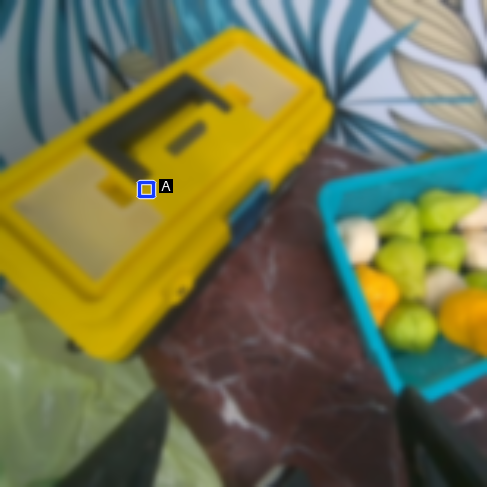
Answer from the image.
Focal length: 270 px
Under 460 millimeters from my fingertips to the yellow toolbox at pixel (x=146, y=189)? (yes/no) Yes.
